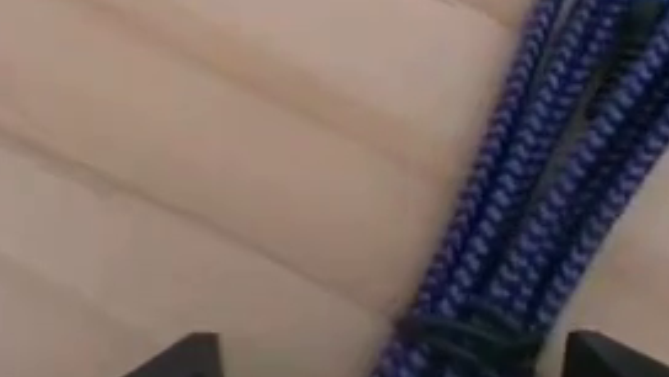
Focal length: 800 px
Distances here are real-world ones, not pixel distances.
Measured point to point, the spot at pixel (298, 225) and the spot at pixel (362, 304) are 0.6 inches apart.
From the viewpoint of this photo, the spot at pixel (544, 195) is 4.2 inches away.
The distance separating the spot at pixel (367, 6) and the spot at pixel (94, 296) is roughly 2.3 inches.
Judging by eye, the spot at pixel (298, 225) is 4.4 inches from the camera.
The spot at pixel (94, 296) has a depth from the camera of 4.2 inches.
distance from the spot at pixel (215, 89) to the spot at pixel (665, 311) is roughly 2.8 inches
